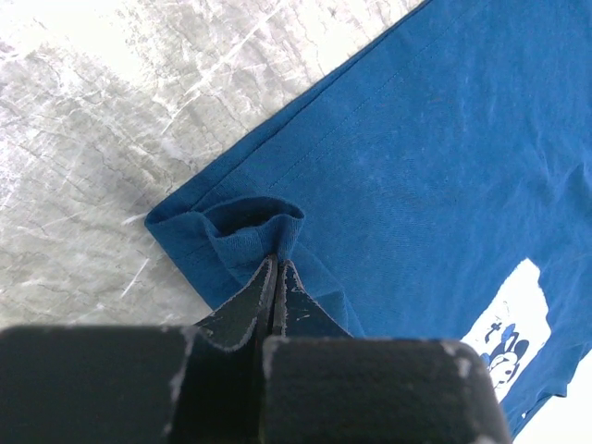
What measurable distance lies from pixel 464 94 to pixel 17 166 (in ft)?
0.771

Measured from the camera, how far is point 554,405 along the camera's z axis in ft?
1.938

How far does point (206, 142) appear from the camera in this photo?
0.506 feet

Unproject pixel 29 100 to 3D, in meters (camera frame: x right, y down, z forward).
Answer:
(-0.088, -0.041, 0.119)

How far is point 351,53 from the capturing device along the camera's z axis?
0.177 m

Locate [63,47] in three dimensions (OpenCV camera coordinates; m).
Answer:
(-0.077, -0.059, 0.119)

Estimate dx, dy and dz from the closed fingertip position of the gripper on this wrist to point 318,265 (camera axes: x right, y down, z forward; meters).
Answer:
(0.020, 0.007, 0.064)

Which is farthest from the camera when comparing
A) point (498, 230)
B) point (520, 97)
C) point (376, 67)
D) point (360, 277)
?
point (498, 230)

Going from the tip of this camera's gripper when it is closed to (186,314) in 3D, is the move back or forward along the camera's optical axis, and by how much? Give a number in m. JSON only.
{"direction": "forward", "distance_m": 0.027}

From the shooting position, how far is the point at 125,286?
6.15 inches

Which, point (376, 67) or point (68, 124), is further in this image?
point (376, 67)

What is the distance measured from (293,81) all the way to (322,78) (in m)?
0.016

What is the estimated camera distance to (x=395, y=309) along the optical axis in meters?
0.266

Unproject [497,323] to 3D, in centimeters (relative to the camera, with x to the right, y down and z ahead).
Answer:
(20.3, 9.9, 35.9)

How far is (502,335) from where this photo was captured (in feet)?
1.231

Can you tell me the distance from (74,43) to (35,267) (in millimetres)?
82

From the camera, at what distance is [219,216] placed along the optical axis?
165 millimetres

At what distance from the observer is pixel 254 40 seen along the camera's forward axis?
150 millimetres

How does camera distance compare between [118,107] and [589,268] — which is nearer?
[118,107]

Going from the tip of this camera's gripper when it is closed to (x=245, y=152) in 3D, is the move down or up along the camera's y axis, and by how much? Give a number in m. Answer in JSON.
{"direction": "up", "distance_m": 0.050}

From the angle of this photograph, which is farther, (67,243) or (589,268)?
(589,268)

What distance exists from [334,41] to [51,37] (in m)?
0.114

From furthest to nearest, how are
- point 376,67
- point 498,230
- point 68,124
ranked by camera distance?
point 498,230
point 376,67
point 68,124

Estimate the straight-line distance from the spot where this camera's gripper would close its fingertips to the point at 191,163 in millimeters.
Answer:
58

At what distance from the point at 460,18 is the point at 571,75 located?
0.146m

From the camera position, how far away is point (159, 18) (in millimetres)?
130
